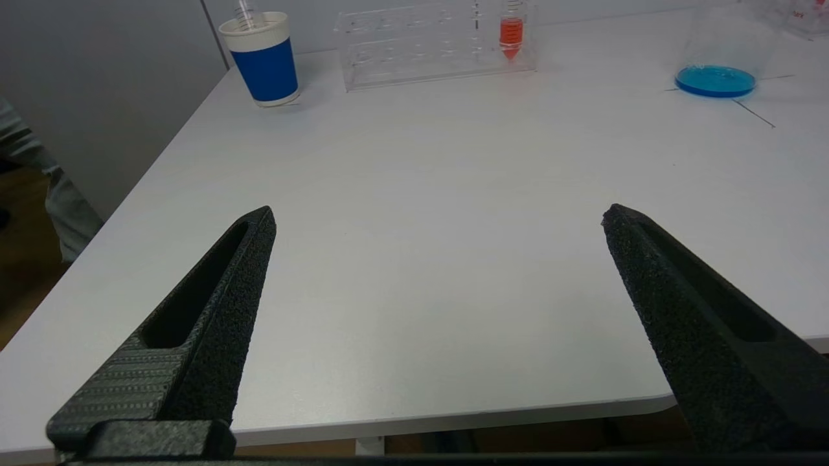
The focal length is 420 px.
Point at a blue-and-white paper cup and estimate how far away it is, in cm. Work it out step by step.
Pixel: (260, 46)
Edges: (254, 28), (271, 105)
Size in the image = √((271 - 254)² + (105 - 28)²) = 79 px
Actual size ≈ 8.9 cm
Distance = focal length × actual size / size in the image = 420 × 8.9 / 79 = 47.3 cm
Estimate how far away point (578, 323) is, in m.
0.24
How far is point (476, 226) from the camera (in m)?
0.31
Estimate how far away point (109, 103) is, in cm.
77.9
